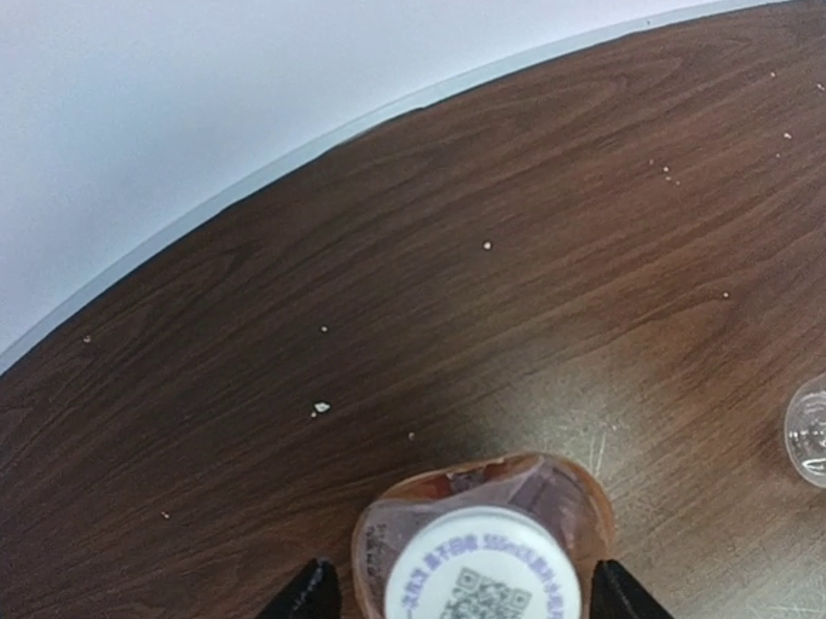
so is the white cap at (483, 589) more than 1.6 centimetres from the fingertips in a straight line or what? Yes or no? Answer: yes
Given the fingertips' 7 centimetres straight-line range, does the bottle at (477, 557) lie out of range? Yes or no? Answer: no
